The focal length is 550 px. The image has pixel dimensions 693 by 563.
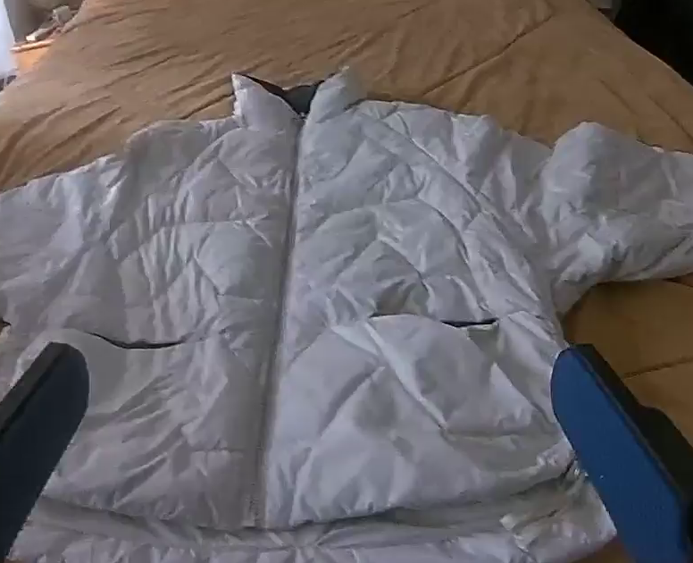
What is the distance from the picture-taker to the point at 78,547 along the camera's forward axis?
32.0 cm

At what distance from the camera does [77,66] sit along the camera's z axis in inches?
42.90

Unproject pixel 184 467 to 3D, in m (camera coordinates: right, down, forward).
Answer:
(-0.113, 0.137, 0.367)

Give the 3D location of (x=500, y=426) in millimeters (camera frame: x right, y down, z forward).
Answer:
(109, 106, 374)

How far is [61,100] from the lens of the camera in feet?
3.118

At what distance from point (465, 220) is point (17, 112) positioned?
916 millimetres

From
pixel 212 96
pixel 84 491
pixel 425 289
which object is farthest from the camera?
pixel 212 96

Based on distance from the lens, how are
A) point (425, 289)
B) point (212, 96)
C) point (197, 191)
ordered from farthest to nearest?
point (212, 96), point (197, 191), point (425, 289)

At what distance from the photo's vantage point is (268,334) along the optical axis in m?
0.497

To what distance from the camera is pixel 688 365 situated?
1.424 feet

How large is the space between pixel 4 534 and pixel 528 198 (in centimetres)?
57.7

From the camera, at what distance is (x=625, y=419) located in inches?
3.44

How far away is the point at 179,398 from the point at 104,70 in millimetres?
934

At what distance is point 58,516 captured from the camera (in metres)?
0.340

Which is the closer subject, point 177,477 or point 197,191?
point 177,477

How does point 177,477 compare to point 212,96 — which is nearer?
point 177,477

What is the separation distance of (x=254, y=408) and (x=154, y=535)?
0.131 meters

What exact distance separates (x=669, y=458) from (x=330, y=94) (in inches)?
29.33

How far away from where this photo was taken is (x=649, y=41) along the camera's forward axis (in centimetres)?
145.8

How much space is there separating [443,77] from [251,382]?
650 mm

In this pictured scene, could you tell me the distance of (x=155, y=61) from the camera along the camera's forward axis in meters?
1.059

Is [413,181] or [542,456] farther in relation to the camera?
[413,181]

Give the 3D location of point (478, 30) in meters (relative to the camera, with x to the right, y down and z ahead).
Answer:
(0.281, -0.510, 1.031)
